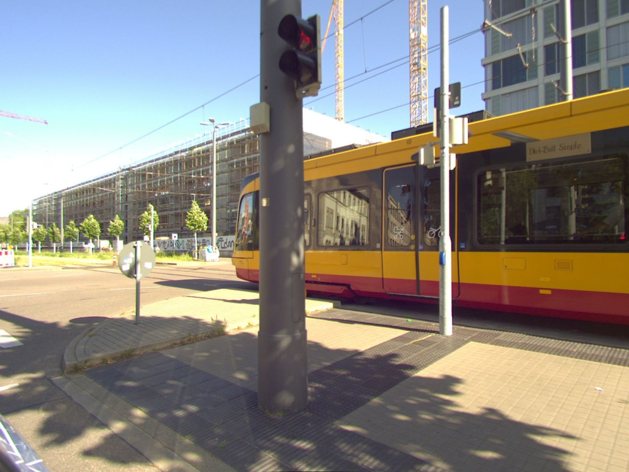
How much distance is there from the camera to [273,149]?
3.24 meters

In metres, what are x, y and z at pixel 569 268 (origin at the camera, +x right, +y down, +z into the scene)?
(3.50, 0.43, 5.40)

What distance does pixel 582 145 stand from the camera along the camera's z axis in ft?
17.7

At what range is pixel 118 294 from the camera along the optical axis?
463 inches

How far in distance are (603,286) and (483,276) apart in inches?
61.3

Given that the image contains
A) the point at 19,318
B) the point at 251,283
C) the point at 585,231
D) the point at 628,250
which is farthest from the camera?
the point at 251,283

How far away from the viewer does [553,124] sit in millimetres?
5648

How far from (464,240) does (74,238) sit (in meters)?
73.7

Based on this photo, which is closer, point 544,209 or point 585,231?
point 585,231

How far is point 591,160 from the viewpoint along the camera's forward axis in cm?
526

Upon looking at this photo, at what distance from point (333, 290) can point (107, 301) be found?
597 centimetres

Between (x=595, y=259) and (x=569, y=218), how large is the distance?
1.97 feet

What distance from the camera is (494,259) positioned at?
6.12 m

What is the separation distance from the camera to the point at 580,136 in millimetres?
5392

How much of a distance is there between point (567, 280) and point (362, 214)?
4126 mm

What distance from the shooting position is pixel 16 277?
803 inches

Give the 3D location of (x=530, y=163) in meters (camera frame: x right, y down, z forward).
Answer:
(3.21, -1.05, 5.84)

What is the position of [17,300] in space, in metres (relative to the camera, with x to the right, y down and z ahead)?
(-8.11, 1.72, 10.68)

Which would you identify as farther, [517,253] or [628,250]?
[517,253]

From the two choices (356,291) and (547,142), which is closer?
(547,142)

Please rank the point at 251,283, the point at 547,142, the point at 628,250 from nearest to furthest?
1. the point at 628,250
2. the point at 547,142
3. the point at 251,283

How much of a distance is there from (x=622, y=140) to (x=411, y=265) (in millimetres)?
3495

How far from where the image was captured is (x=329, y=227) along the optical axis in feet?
31.4
